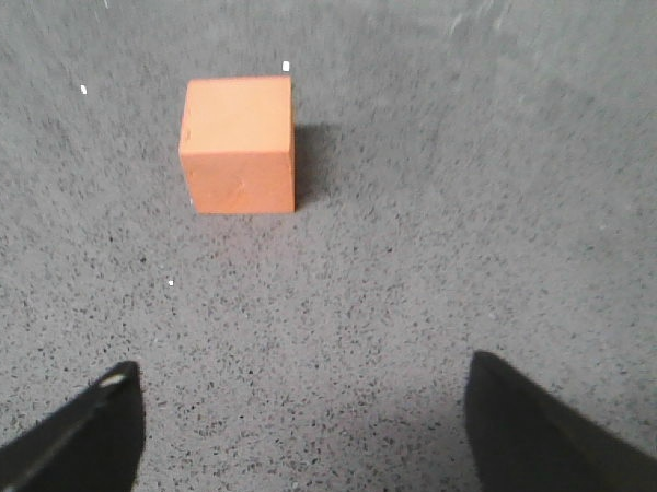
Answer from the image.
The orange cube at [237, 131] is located 21.2 cm from the end effector's fingertips.
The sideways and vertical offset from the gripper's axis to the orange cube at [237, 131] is 4.1 cm to the left and 2.7 cm up.
